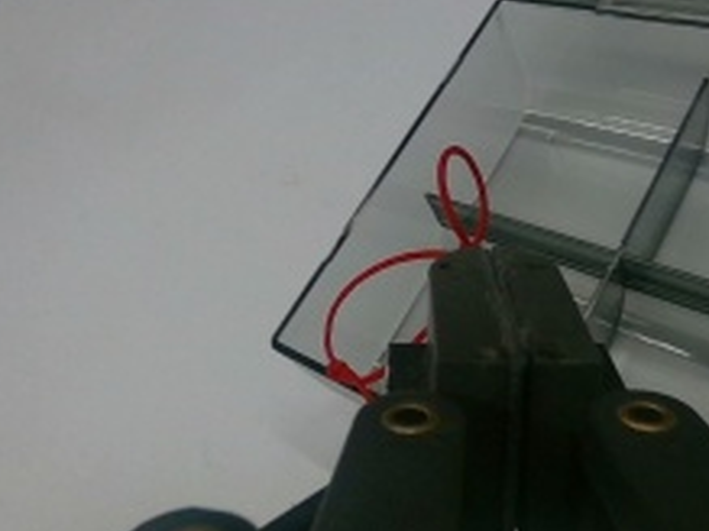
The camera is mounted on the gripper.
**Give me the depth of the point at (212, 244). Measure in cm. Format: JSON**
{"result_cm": 27.0}

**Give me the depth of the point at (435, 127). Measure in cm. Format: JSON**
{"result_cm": 19.5}

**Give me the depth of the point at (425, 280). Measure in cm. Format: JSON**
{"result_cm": 21.5}

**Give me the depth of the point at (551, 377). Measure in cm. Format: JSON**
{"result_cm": 7.5}

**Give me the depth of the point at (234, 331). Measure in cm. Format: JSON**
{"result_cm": 24.3}

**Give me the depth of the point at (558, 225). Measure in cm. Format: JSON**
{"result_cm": 20.7}

